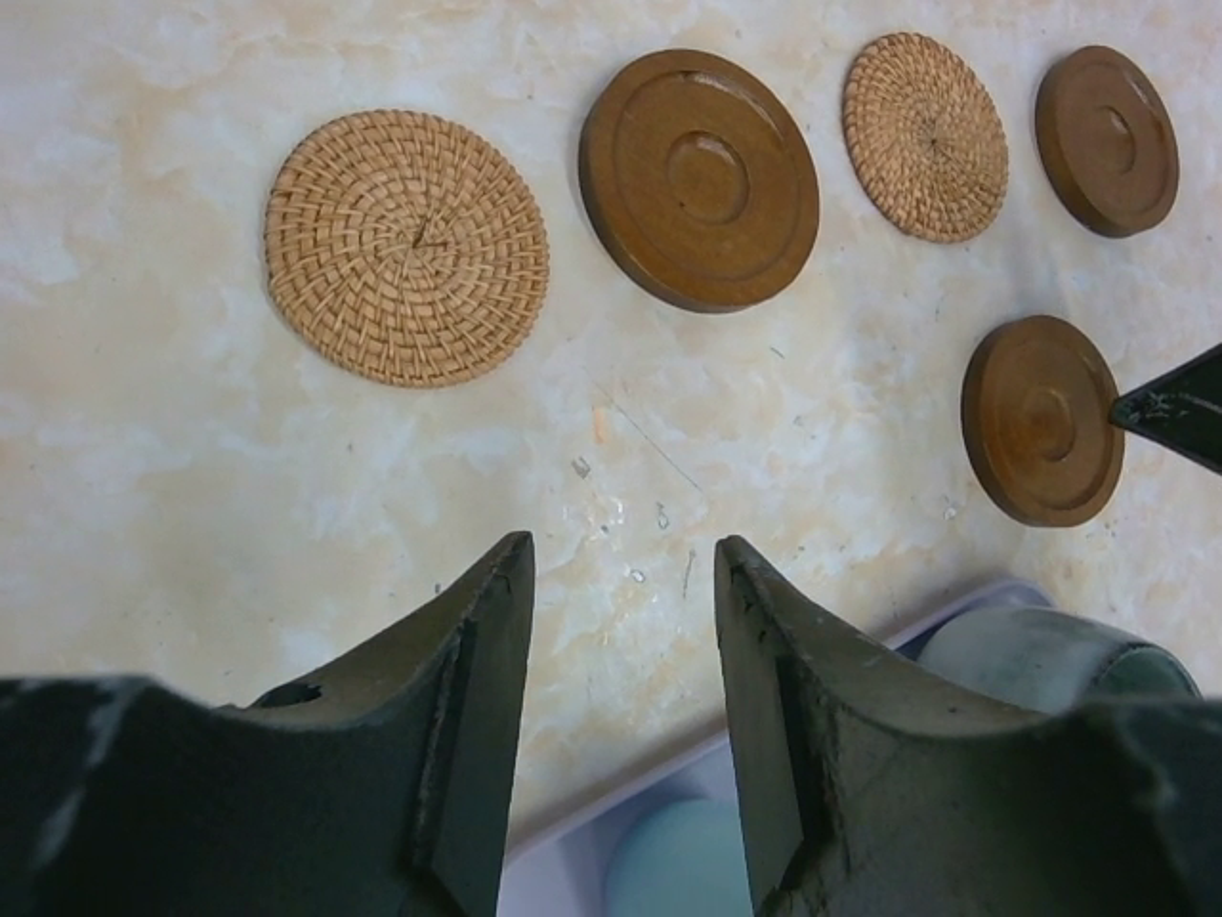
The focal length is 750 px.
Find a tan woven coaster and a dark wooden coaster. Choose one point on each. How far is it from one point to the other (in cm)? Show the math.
Tan woven coaster: pixel (405, 237), depth ≈ 25.8 cm
Dark wooden coaster: pixel (1104, 134), depth ≈ 41.9 cm
Offset across the image ≈ 36.6 cm
Depth offset = 41.9 − 25.8 = 16.1 cm
Distance = √(offset across the image² + depth offset²) = √(36.6² + 16.1²) = 40.0 cm
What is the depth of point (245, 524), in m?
0.23
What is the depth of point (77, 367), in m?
0.22
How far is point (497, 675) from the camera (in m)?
0.11
